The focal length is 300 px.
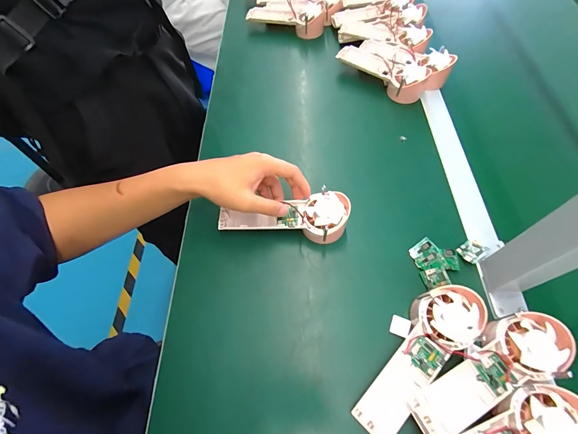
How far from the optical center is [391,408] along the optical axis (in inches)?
11.73

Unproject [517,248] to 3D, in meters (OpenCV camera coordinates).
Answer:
(0.249, 0.035, 0.323)

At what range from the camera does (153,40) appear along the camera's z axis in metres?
0.429

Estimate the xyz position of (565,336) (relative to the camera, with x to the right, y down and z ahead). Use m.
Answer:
(0.279, 0.121, 0.299)

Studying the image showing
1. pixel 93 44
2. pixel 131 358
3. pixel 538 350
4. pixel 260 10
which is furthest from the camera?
pixel 260 10

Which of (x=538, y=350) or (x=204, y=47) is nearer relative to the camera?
(x=538, y=350)

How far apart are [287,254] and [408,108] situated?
0.361m

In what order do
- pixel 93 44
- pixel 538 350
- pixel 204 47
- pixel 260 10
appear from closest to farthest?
1. pixel 538 350
2. pixel 93 44
3. pixel 260 10
4. pixel 204 47

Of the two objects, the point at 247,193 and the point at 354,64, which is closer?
the point at 247,193

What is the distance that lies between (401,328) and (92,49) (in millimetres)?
475

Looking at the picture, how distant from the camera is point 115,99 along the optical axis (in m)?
0.384

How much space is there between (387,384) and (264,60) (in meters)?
0.644

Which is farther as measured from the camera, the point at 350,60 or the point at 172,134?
the point at 350,60

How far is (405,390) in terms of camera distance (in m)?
0.304

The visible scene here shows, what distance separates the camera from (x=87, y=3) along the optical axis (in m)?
0.338

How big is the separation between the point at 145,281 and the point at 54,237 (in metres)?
0.900

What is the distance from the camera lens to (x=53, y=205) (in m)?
0.341

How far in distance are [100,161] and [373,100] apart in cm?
47.7

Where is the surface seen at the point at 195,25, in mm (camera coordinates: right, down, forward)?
(-328, -671, 1037)

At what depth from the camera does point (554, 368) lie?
288 mm

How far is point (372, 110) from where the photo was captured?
56.7 centimetres

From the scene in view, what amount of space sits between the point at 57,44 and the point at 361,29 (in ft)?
1.807

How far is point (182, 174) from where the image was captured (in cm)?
34.9
